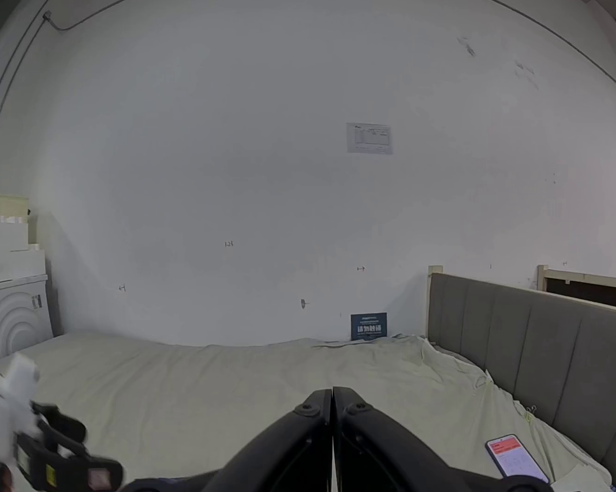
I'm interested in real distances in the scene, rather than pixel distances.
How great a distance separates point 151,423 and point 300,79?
152.1 cm

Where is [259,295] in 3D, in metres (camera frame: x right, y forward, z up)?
(-0.228, 1.192, -0.224)

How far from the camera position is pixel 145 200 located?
3.963ft

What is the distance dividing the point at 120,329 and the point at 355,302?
128.5cm

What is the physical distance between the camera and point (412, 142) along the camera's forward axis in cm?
120.9

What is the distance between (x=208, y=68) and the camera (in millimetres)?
1219

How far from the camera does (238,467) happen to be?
1.98 inches

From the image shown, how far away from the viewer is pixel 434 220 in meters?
1.199

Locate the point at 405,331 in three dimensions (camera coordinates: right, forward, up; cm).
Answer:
(47.3, 118.4, -41.4)

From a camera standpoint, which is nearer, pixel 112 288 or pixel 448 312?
pixel 448 312

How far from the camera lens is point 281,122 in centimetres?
121.2

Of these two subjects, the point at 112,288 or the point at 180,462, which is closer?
the point at 180,462

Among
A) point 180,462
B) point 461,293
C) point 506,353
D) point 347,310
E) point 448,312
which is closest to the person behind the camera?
point 180,462

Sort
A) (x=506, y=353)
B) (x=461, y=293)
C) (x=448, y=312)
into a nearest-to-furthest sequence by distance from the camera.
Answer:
(x=506, y=353)
(x=461, y=293)
(x=448, y=312)

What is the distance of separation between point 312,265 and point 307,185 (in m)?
0.368

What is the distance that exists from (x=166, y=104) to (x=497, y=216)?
191.2 cm

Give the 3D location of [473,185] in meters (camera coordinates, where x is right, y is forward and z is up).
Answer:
(0.862, 1.203, 0.347)

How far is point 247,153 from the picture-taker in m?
1.210

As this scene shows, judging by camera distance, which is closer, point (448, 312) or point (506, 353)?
point (506, 353)

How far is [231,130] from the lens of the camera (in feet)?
3.978

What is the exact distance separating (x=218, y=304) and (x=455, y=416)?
1.064 metres

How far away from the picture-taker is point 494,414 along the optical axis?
0.419 meters

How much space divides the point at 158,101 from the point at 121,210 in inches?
24.85
